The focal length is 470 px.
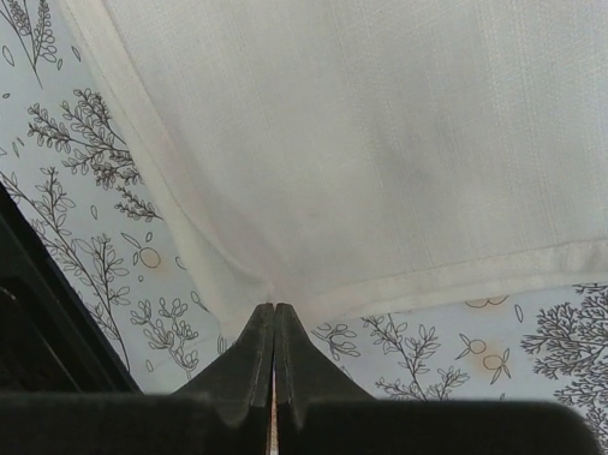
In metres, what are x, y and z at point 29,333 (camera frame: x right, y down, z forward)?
(-0.131, 0.050, 0.214)

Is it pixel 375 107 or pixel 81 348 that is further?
pixel 81 348

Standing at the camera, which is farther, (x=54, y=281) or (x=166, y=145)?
(x=54, y=281)

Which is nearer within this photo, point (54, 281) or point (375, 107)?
point (375, 107)

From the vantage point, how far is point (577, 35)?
12.8cm

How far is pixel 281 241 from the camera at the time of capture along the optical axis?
17.0cm

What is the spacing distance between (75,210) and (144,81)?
6.3cm

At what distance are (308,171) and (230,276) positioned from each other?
0.175ft

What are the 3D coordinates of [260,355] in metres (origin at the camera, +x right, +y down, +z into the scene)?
(-0.009, 0.027, 0.096)

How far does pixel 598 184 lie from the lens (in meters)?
0.143

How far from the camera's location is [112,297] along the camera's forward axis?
19.8 cm

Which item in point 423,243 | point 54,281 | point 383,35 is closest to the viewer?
point 383,35

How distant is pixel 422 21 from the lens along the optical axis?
13.4 centimetres

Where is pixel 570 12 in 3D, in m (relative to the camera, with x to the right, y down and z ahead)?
(0.068, -0.055, 0.127)

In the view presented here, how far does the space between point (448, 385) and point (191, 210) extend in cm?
11.9

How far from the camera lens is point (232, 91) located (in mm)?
152

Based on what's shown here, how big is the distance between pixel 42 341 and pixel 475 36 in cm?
21.7

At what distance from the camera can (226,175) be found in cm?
16.4

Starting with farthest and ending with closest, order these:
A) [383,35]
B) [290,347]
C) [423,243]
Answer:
1. [423,243]
2. [383,35]
3. [290,347]

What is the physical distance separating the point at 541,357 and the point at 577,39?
0.345ft

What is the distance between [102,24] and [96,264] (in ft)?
0.306

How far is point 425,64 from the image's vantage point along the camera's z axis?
0.452 ft

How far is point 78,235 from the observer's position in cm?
18.8
